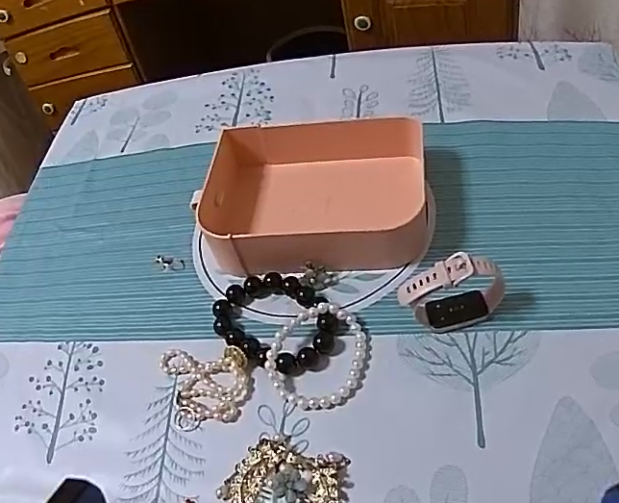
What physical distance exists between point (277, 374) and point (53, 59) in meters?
1.216

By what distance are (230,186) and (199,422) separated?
21.6 centimetres

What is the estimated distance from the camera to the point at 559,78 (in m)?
0.560

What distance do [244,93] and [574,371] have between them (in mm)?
452

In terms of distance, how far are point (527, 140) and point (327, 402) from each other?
0.304 metres

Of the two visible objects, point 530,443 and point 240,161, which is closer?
point 530,443

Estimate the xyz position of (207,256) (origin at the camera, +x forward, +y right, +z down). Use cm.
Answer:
(49.2, -8.6, 0.3)

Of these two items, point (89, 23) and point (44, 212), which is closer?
point (44, 212)

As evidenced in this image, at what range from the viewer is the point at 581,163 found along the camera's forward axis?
1.565 feet

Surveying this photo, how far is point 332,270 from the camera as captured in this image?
1.487ft

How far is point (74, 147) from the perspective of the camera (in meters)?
0.648

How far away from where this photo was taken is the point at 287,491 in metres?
0.349

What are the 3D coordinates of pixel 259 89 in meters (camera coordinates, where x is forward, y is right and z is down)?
(0.635, -0.057, -0.179)

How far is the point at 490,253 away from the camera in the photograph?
435 mm

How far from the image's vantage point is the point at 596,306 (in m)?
0.386

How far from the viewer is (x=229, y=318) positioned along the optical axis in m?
0.432

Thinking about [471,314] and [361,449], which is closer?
[361,449]

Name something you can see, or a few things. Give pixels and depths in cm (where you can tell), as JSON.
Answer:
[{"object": "tangled pearl necklace", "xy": [208, 383]}, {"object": "empty peach box", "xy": [318, 205], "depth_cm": 50.0}, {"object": "white pearl bracelet", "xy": [325, 359]}, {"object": "black bead bracelet", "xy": [277, 320]}, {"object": "pink smartwatch", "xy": [453, 301], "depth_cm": 39.4}]
